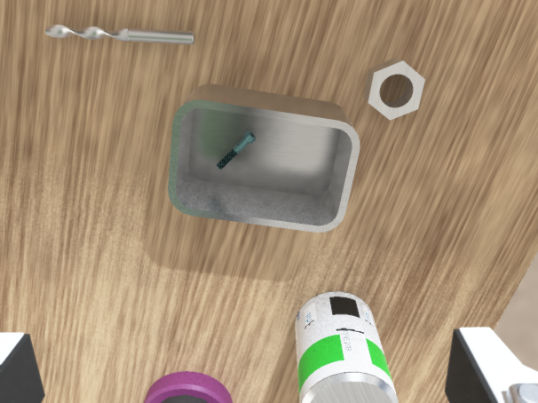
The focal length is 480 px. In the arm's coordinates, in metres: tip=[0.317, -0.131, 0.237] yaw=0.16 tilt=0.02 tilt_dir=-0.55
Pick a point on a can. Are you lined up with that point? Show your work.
Can: at (340, 352)
Going straight down, the gripper lands at: (265, 101)
Gap right in the picture ≈ 0.054 m
Gap up in the picture ≈ -0.176 m
Picture right, in the arm's axes = (cos(yaw), sin(yaw)) = (cos(0.16), sin(0.16)) = (0.987, 0.159)
Picture up, in the arm's axes = (-sin(yaw), cos(yaw)) = (-0.159, 0.987)
Move = gap right × picture right + gap up × picture up = 0.054 × (0.987, 0.159) + (-0.176) × (-0.159, 0.987) = (0.081, -0.165) m
Target = tip + move = (0.317, -0.131) + (0.081, -0.165) = (0.398, -0.296) m
Distance to move = √(0.081² + (-0.165)²) = 0.184 m
Lined up (within 0.02 m)? 0.184 ≥ 0.02, so no
